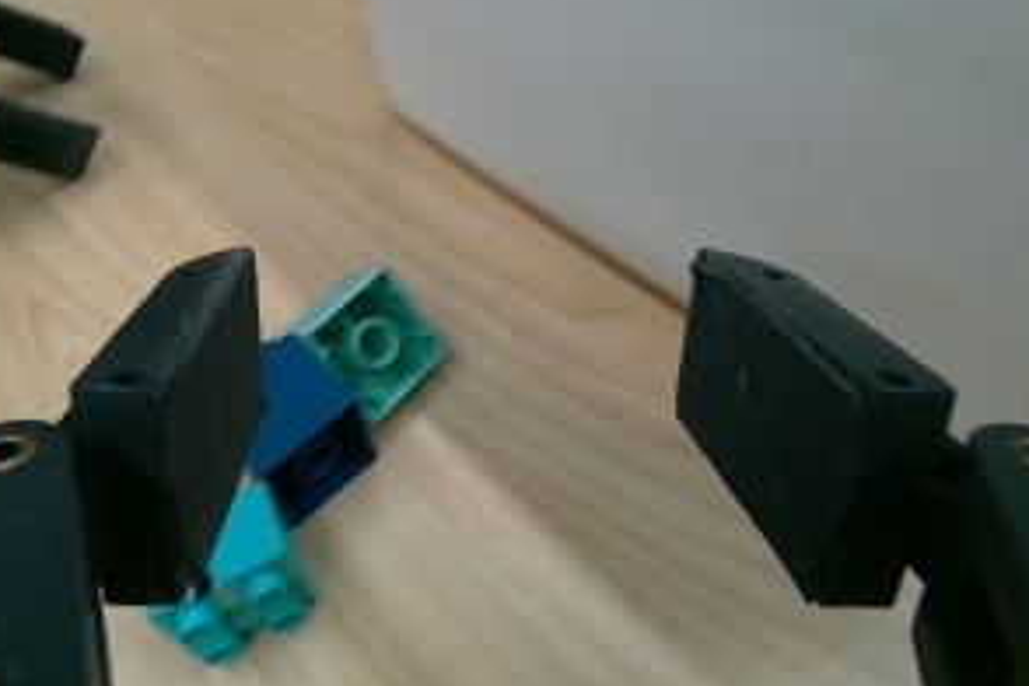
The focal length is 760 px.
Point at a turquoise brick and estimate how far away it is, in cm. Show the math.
Position in the image: (369, 330)
Opposite edges: (331, 292), (414, 382)
Span in pixels = √((414 - 331)² + (382 - 292)²) = 122 px
Physical span ≈ 3.4 cm
Depth = focal length × physical span / span in pixels = 760 × 3.4 / 122 = 21.2 cm
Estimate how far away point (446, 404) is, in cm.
21.6
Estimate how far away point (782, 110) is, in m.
0.150
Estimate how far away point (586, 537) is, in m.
0.186
